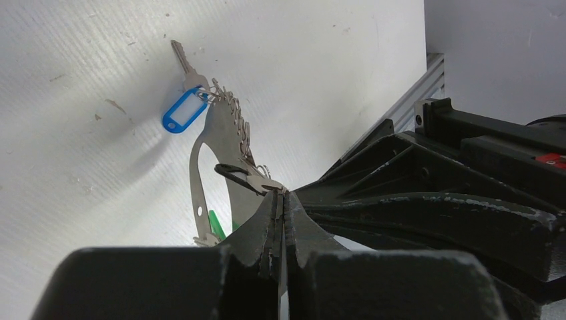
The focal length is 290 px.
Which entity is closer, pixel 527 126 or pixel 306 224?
pixel 306 224

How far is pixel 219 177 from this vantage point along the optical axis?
31.8cm

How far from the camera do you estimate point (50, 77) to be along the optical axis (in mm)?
203

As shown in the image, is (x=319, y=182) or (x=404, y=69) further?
(x=404, y=69)

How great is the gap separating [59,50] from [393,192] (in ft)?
0.79

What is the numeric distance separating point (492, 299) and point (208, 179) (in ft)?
0.98

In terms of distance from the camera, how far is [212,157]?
30.5cm

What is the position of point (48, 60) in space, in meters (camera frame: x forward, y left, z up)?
(0.200, 0.166, 0.071)

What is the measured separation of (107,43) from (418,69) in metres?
0.50

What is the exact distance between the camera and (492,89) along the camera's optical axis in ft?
1.88

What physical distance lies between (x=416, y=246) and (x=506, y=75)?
0.58 m

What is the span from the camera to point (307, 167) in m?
0.41

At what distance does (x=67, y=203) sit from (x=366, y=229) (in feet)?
0.77

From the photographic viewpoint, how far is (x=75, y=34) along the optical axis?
0.20m

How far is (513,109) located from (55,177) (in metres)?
0.73

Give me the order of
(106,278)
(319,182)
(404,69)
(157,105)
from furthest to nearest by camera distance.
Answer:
(404,69) > (157,105) > (319,182) > (106,278)

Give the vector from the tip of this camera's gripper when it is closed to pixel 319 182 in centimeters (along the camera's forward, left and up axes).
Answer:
(2.2, -2.1, 0.7)

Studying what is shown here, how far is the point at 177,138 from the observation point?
0.28 meters

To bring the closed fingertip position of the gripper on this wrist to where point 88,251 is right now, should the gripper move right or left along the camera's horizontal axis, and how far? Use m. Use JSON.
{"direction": "left", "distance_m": 0.022}

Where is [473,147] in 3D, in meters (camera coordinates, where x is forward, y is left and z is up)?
(0.118, -0.077, 0.006)

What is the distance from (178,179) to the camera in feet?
0.94

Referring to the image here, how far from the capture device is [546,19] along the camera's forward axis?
0.45 meters

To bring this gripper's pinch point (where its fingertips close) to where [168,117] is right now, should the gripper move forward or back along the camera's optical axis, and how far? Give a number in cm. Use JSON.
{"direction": "forward", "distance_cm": 11.3}

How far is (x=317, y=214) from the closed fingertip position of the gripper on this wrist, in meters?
0.02

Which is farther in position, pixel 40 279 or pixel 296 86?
pixel 296 86

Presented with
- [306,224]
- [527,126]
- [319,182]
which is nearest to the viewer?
[306,224]

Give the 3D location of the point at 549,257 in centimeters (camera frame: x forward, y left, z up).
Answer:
(8.8, -8.0, -2.9)
